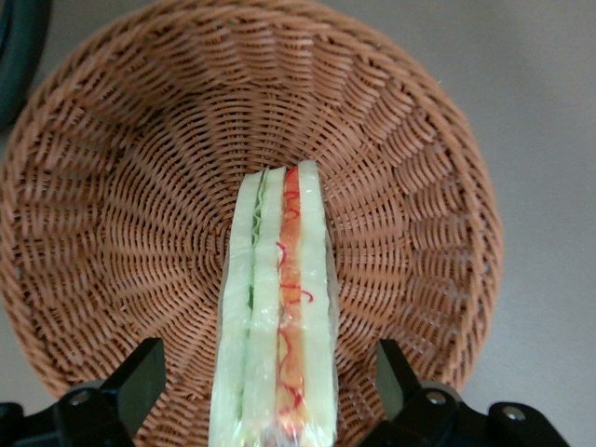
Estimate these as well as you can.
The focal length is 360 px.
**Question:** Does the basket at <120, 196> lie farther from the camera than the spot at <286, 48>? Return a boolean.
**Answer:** true

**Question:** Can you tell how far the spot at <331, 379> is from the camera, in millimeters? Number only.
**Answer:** 145

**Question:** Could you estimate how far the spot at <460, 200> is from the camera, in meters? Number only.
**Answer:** 0.194

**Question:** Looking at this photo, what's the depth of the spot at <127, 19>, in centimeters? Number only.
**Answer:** 19.0

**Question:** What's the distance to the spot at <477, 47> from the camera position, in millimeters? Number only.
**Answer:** 229

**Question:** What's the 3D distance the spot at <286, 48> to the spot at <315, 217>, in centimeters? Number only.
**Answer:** 9.7

